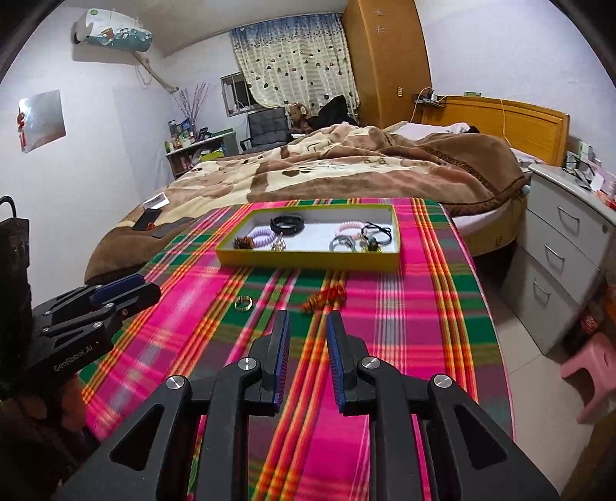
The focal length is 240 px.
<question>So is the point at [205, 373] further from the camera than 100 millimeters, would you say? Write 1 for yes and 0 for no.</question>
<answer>1</answer>
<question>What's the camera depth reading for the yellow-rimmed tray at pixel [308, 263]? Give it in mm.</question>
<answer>Depth: 331 millimeters.</answer>
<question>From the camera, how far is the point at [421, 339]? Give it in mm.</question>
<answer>It's about 213 millimeters away.</answer>
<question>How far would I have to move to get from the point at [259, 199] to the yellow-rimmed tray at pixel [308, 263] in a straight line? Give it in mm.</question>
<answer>roughly 532 millimeters</answer>
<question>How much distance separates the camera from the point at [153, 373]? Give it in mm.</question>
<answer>Close to 214 millimeters.</answer>
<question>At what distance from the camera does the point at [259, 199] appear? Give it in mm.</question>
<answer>Around 790 millimeters.</answer>
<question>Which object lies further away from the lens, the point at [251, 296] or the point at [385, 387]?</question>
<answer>The point at [251, 296], I'd say.</answer>
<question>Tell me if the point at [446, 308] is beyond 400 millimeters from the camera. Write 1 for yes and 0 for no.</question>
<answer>0</answer>
